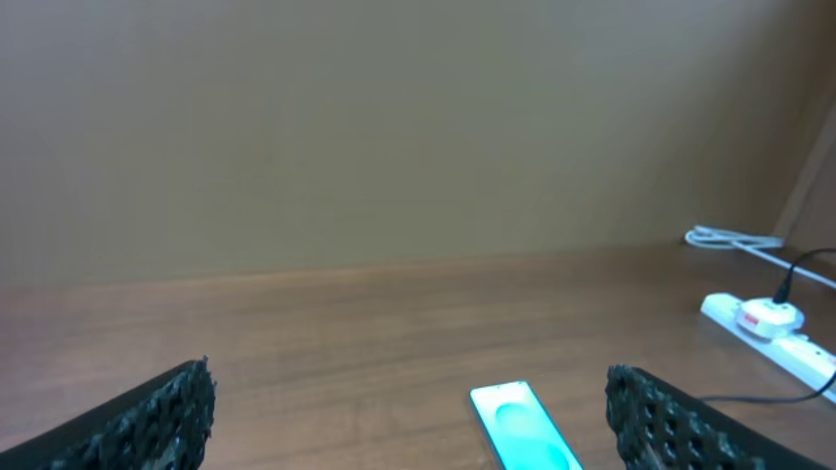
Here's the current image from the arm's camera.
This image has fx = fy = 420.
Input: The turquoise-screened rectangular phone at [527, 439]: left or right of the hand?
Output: The answer is right.
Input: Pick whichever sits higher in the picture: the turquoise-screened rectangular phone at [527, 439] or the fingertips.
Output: The fingertips are higher in the picture.
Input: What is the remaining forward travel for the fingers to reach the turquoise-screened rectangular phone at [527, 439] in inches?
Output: Still 8.0 inches.
